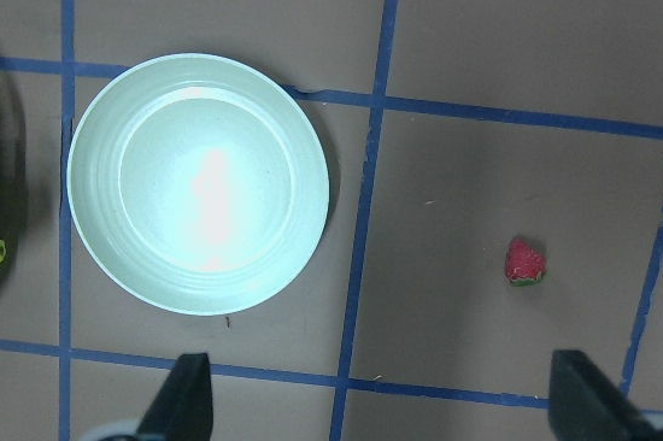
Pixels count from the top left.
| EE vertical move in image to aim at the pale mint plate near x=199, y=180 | up |
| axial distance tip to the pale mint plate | 289 mm |
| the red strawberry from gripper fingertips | 302 mm |
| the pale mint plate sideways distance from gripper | left 128 mm |
